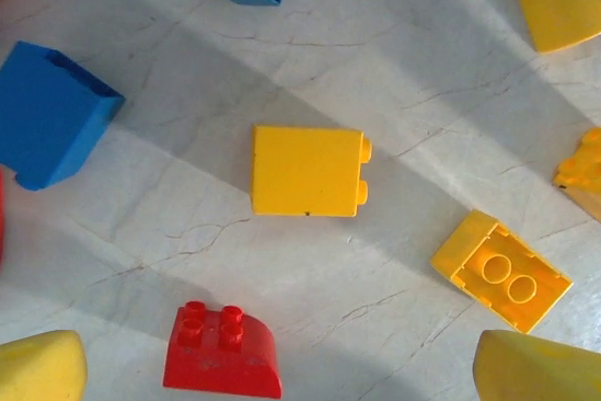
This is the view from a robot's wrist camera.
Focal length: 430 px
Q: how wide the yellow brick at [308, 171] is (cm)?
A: 3.9 centimetres.
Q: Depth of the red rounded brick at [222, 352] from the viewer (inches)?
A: 6.6 inches.
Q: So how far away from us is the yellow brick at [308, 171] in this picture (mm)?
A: 153 millimetres.
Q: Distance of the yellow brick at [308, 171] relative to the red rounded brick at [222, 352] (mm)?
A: 78 millimetres.
